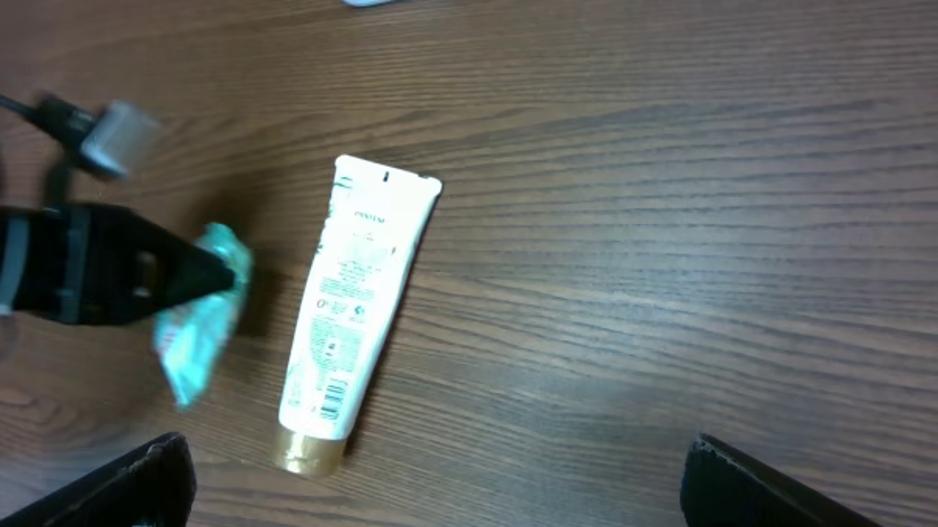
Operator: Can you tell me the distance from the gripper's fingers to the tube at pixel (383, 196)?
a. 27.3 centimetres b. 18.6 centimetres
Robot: a
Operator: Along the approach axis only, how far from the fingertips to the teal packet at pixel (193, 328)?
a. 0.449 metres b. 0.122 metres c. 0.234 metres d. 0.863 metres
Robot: c
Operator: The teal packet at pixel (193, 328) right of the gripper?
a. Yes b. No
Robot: b
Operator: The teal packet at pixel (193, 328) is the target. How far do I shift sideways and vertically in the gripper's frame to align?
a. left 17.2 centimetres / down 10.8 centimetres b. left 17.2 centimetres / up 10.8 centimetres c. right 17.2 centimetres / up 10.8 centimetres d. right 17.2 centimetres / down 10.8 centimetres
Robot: a
